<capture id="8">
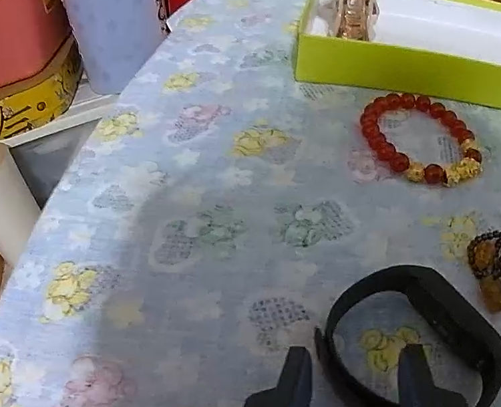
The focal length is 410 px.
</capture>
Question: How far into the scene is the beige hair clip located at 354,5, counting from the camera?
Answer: approx. 11.0 in

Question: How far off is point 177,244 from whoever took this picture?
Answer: approx. 6.8 in

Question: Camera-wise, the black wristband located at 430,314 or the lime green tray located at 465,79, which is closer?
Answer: the black wristband

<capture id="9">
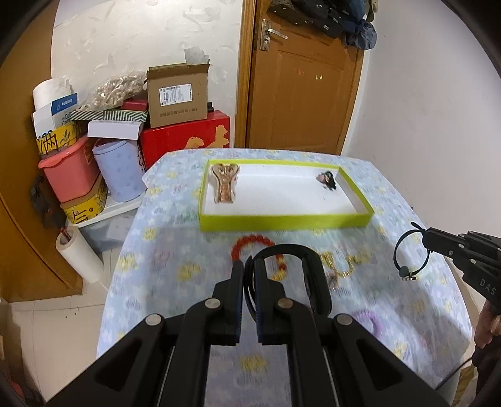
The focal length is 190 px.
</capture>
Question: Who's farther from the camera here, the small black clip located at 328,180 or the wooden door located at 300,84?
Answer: the wooden door

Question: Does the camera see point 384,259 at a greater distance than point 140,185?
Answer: no

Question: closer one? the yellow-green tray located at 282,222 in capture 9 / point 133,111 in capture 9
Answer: the yellow-green tray located at 282,222 in capture 9

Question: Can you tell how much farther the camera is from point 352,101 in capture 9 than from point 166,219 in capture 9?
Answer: approx. 32.4 in

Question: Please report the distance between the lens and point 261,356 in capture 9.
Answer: approx. 5.9 in

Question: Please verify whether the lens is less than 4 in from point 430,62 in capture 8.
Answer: no

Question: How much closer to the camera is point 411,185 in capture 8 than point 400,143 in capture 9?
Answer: 29.7 in

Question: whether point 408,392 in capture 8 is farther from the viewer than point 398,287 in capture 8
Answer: no

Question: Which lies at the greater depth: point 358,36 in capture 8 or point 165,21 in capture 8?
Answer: point 165,21 in capture 8

